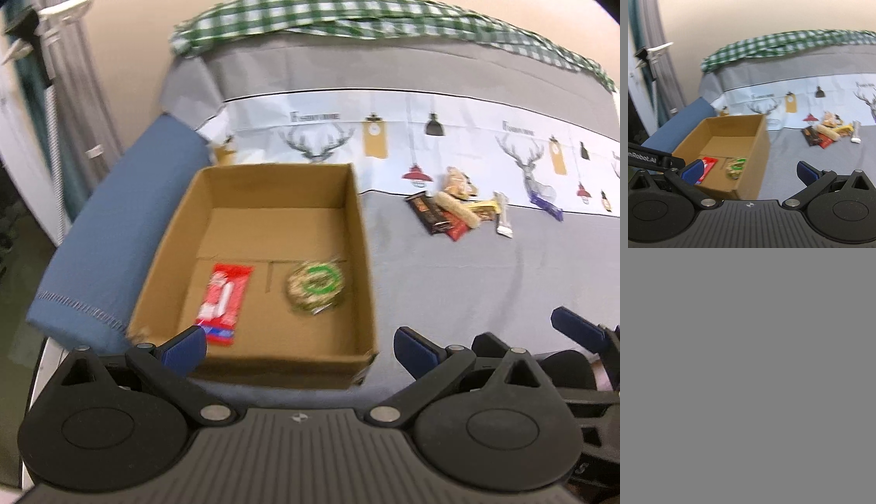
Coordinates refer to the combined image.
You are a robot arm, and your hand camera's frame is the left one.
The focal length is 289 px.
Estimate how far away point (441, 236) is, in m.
0.536
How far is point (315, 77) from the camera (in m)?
0.632
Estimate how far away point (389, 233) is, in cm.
54.9
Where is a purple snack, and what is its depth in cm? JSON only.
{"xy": [547, 204], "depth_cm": 56.9}
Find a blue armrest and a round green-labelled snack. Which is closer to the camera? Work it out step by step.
Blue armrest: at (116, 236), depth ≈ 36.1 cm
Round green-labelled snack: at (316, 285), depth ≈ 41.3 cm
Depths: 36.1 < 41.3
Answer: blue armrest
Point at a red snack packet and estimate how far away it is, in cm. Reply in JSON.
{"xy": [227, 302], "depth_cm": 42.0}
